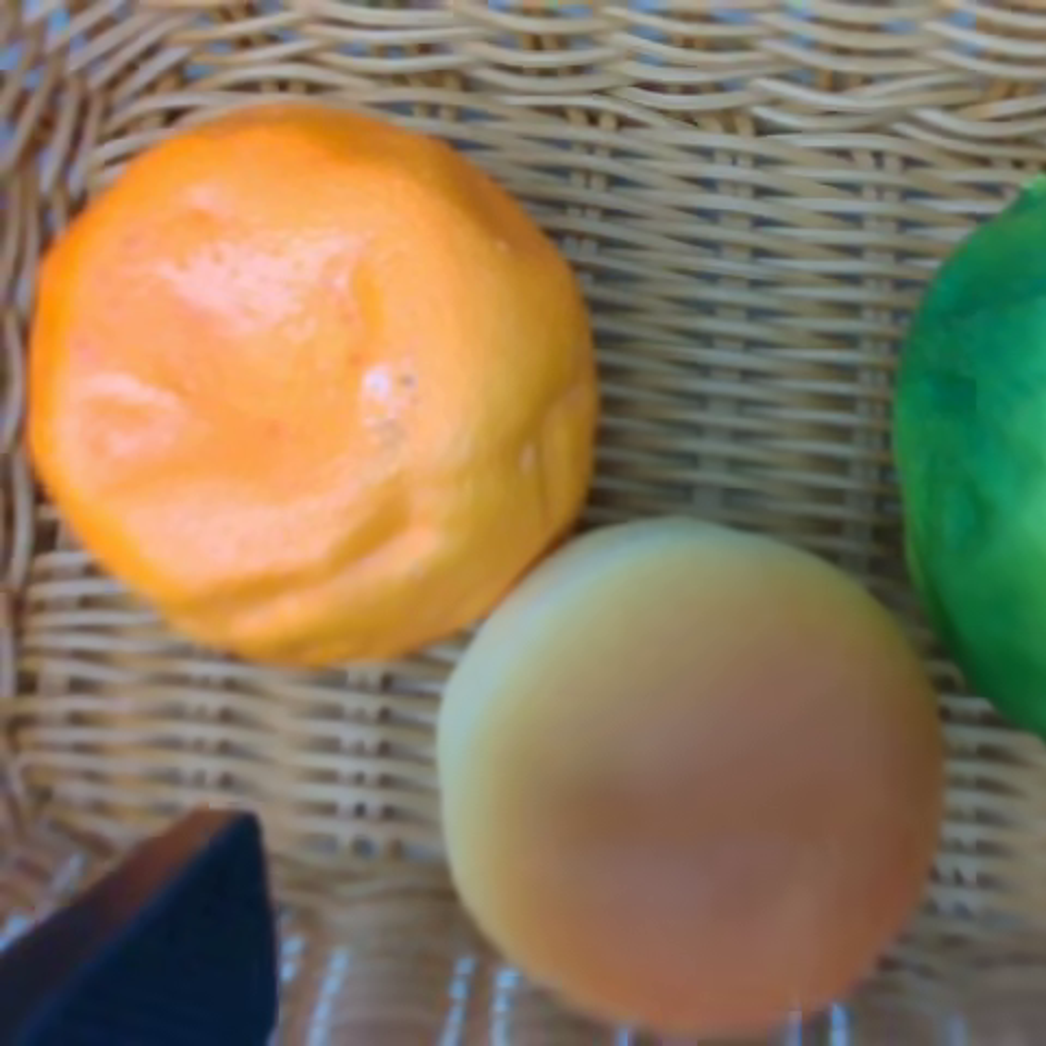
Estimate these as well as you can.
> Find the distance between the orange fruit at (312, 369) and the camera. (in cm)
about 15.5 centimeters
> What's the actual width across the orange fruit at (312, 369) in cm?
about 6.7 centimeters
